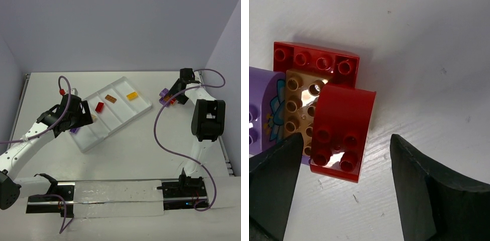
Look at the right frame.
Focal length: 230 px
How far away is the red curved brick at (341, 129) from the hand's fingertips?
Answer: approx. 18mm
